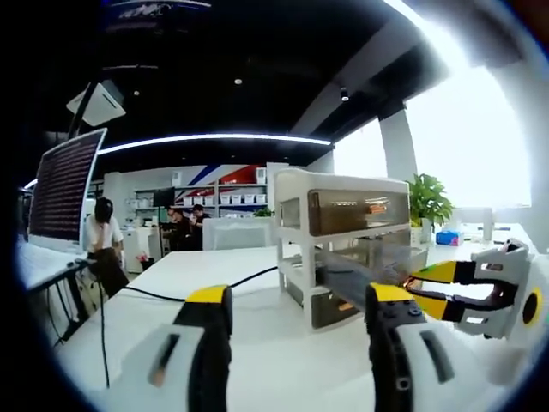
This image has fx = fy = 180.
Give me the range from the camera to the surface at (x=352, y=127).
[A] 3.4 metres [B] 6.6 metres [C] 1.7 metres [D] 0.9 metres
A
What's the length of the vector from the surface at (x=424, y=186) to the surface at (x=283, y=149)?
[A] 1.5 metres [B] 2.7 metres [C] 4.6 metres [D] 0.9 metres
C
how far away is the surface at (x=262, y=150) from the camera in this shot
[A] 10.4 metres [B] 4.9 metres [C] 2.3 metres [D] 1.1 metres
B
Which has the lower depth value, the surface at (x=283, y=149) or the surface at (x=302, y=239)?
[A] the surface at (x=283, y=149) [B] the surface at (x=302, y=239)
B
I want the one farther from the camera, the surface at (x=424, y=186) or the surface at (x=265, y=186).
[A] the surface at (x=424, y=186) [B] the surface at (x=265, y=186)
B
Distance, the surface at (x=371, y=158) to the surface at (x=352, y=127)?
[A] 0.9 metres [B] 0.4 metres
A
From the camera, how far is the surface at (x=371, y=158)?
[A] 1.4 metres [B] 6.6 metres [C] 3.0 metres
C
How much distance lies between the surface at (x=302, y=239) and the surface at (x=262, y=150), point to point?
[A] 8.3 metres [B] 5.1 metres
B
